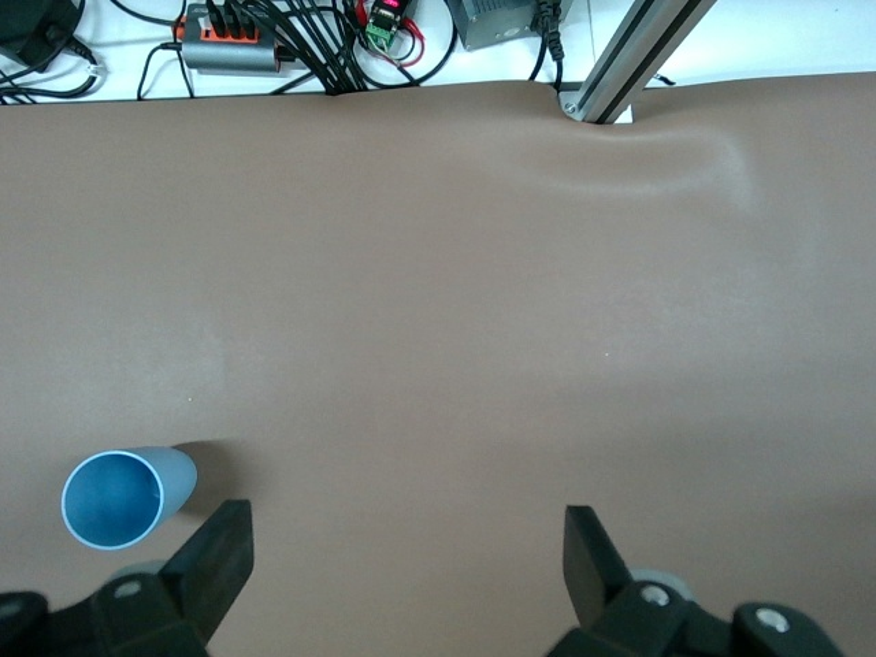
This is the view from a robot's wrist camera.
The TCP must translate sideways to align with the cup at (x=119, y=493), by 288 millimeters to the left.
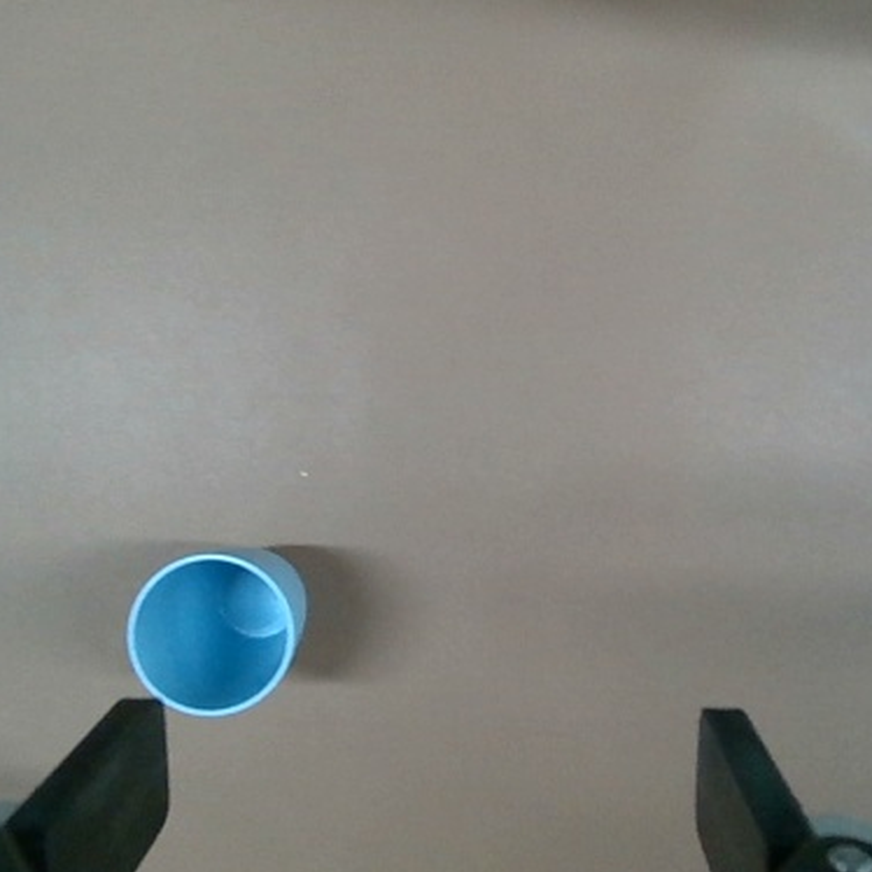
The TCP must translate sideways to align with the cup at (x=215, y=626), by 149 millimeters to the left.
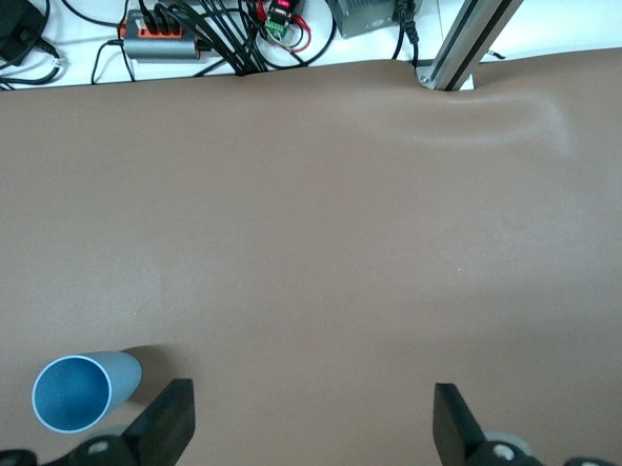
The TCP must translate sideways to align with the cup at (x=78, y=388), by 299 millimeters to the left.
